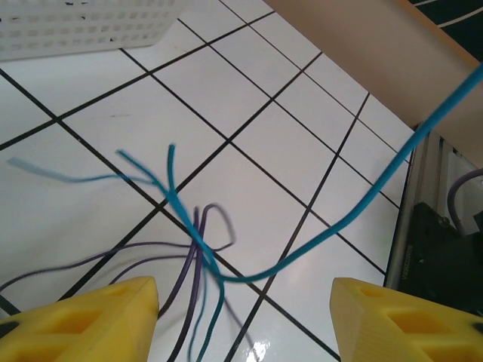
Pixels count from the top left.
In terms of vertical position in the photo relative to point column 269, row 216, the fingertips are further down.
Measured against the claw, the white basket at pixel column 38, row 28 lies left.
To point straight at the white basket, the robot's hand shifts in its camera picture up.
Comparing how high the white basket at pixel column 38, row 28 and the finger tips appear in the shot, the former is higher.
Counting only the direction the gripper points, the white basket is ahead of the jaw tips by 16 centimeters.
